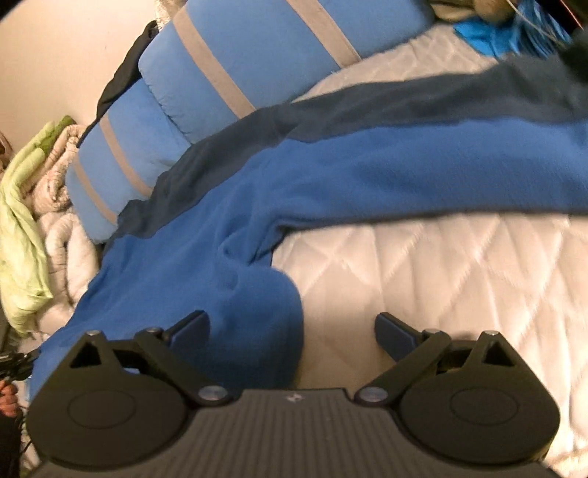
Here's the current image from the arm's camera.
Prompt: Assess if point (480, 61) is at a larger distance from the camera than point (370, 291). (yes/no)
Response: yes

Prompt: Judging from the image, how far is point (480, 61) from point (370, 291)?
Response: ~0.288 metres

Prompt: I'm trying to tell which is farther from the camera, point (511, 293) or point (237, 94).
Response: point (237, 94)

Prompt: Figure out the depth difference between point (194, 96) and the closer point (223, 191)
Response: ~0.113 metres

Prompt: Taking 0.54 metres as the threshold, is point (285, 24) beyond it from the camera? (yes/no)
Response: no

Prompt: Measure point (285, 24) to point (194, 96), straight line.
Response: ~0.238 metres

